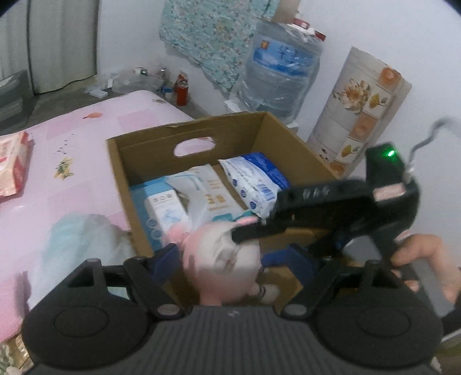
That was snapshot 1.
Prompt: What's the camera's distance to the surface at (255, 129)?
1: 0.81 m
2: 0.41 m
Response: 2: 0.41 m

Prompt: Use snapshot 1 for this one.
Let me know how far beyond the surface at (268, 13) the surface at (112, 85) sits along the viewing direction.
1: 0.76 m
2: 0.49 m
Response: 1: 0.76 m

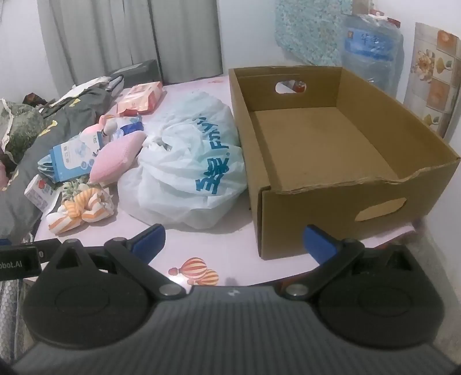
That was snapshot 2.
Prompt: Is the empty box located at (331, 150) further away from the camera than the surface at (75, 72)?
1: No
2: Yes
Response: 1: No

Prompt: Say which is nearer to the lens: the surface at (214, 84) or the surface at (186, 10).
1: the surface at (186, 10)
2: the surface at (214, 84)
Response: 2: the surface at (214, 84)

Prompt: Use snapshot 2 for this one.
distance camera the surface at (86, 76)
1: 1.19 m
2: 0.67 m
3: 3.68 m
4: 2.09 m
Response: 4: 2.09 m

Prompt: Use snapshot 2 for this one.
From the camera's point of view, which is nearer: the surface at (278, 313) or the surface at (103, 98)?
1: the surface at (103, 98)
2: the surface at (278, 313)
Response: 2: the surface at (278, 313)

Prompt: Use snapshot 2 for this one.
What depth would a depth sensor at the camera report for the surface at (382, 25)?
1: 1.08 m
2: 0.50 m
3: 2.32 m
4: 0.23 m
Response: 2: 0.50 m

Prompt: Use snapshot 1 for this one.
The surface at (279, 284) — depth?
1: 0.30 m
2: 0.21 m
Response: 1: 0.30 m

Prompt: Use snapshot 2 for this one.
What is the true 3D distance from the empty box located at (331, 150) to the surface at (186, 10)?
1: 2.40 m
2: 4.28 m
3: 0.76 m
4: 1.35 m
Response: 1: 2.40 m

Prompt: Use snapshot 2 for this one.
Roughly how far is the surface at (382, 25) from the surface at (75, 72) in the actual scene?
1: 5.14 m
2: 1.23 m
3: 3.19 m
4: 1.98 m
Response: 3: 3.19 m

